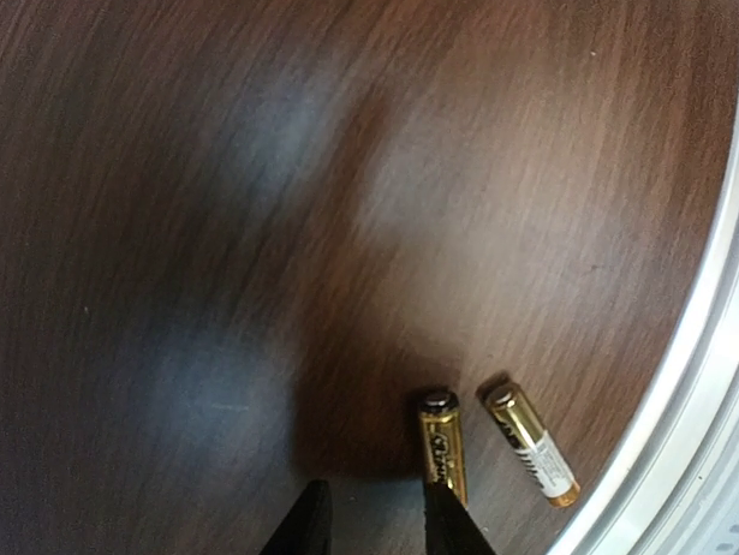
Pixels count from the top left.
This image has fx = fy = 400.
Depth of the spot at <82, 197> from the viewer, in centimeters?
9.1
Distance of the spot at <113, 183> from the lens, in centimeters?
9.1
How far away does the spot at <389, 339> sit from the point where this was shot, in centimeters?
9.7
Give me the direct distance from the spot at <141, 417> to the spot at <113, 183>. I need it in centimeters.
6.5
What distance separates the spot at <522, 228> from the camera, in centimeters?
9.5
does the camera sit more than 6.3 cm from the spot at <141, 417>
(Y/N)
Y.
